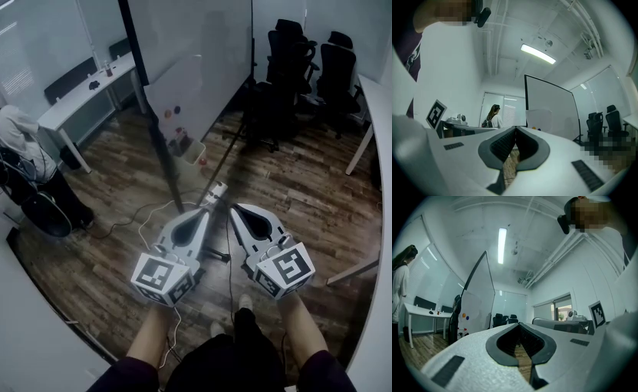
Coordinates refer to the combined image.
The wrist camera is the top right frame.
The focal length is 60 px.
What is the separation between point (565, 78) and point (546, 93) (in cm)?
258.9

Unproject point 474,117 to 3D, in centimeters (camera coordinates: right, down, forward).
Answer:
(-169.7, 80.5, 212.5)

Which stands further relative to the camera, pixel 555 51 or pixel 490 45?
pixel 555 51

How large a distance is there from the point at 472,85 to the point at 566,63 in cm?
403.6

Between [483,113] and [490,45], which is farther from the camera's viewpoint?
[483,113]

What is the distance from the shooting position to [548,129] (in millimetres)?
495

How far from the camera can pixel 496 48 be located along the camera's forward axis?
1659 mm

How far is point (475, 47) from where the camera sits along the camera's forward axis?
125.3 cm

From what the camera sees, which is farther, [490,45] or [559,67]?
[559,67]

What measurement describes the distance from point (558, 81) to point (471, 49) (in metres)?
3.694

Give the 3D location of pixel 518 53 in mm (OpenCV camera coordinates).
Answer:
(127, -1828, 2073)

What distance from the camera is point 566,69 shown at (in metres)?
2.065

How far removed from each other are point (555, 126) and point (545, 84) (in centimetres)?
53.0

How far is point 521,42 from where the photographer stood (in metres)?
1.652

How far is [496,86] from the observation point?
9.231ft

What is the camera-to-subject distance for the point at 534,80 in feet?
2.259

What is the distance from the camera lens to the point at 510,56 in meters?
2.210
